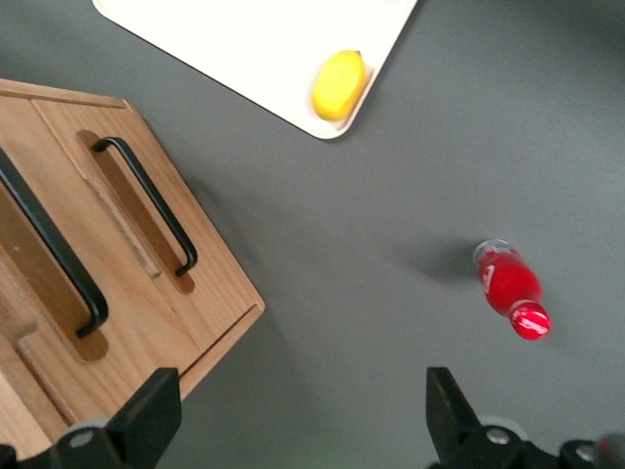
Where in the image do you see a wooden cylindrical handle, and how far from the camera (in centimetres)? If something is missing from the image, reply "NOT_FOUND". NOT_FOUND
The surface at (477, 461) — depth? From the lens, the surface at (477, 461) is about 8.7 centimetres away.
Find the depth of the surface at (26, 66). From where the picture was taken, the surface at (26, 66) is about 60.0 centimetres away.
